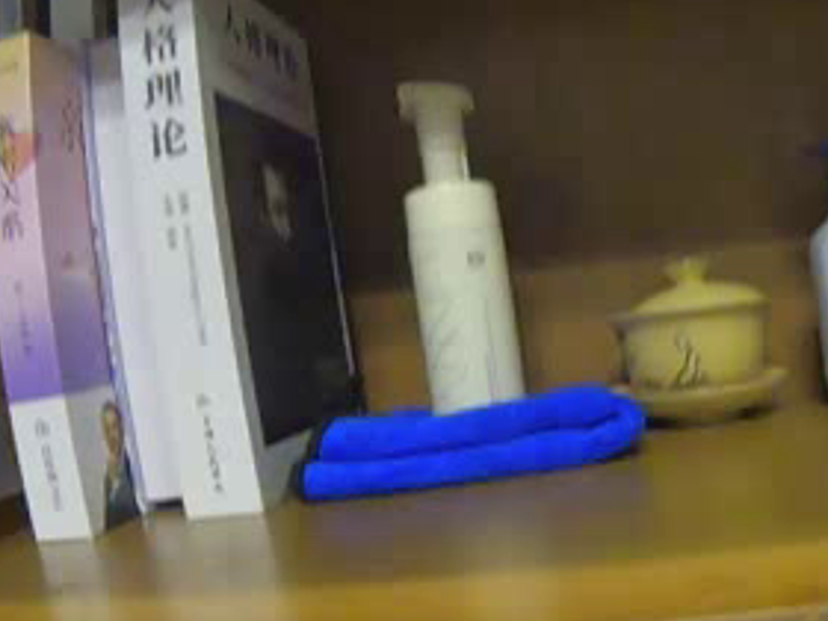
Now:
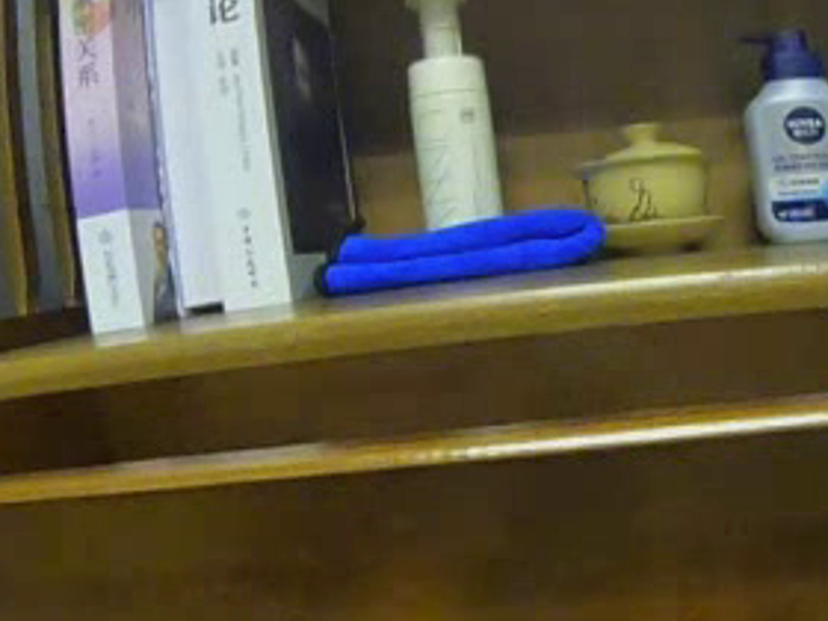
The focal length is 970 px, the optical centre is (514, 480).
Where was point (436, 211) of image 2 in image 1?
[441, 380]
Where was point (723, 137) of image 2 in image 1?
[783, 266]
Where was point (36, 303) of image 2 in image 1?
out of view
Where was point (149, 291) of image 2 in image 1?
[98, 490]
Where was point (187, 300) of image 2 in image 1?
[149, 492]
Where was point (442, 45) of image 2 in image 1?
[444, 169]
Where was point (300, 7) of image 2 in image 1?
[273, 120]
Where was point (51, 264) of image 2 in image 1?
out of view
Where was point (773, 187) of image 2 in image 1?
out of view
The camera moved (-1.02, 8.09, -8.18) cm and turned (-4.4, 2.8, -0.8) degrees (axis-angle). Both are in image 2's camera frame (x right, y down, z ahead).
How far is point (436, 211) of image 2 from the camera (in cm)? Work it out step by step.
Same point in image 1: (441, 380)
Lens distortion: too large to triangulate
Depth by eye: about 51.3 cm
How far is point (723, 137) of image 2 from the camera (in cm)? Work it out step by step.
Same point in image 1: (783, 266)
Lens distortion: too large to triangulate
Depth by eye: about 58.3 cm
